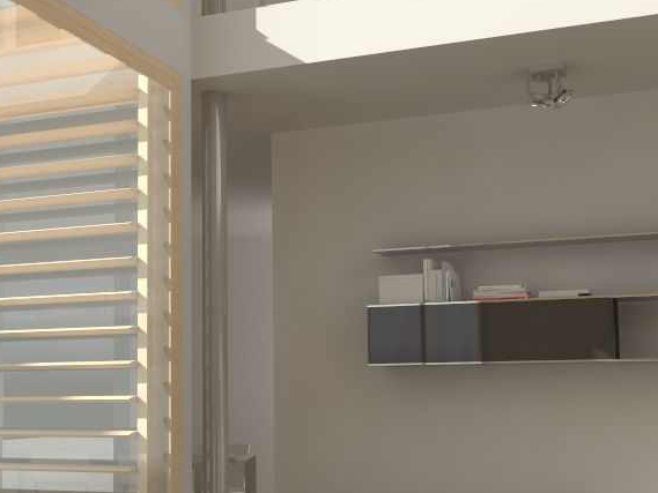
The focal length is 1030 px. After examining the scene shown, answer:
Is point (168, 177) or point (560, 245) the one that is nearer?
point (168, 177)

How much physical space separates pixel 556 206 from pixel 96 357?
2.56 meters

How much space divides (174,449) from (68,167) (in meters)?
1.38

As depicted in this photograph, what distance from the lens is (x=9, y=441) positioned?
133 inches

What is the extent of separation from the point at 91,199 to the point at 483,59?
1885mm

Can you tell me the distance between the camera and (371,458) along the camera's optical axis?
5468mm

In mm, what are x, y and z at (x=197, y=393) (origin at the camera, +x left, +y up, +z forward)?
(1306, -1454, 10046)

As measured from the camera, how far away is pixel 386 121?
568 centimetres

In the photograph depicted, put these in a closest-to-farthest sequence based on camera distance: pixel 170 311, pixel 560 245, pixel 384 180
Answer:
1. pixel 170 311
2. pixel 560 245
3. pixel 384 180

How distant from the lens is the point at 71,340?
149 inches

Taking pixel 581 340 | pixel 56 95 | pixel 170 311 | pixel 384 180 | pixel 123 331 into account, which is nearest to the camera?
pixel 56 95

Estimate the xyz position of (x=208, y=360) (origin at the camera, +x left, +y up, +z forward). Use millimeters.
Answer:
(575, -547, 4862)

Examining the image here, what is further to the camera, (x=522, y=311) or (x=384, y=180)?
(x=384, y=180)

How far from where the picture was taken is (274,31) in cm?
475

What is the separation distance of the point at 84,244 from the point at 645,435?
2.87m

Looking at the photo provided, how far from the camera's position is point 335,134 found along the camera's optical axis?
5.78 m

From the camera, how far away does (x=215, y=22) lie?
4862 millimetres

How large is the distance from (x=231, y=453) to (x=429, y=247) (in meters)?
3.47

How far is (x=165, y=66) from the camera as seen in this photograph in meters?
4.64

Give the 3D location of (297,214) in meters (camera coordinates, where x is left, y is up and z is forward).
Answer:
(0.18, 0.18, 5.79)

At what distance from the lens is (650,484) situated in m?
4.99

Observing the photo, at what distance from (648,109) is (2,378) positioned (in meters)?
3.44

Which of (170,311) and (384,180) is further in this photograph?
(384,180)
